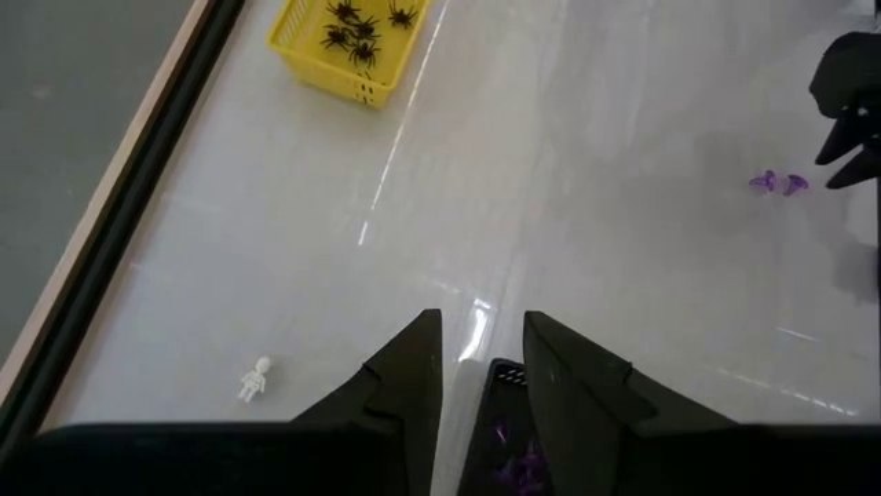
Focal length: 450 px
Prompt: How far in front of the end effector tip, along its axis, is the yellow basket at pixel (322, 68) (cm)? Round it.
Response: 31cm

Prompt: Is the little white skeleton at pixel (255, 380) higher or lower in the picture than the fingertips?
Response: lower

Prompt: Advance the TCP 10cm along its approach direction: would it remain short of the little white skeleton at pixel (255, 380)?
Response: yep

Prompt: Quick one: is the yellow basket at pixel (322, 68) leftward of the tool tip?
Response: yep

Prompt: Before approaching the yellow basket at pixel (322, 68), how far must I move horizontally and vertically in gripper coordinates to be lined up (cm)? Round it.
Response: left: 11cm, up: 7cm

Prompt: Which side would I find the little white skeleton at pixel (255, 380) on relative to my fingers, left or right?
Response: left

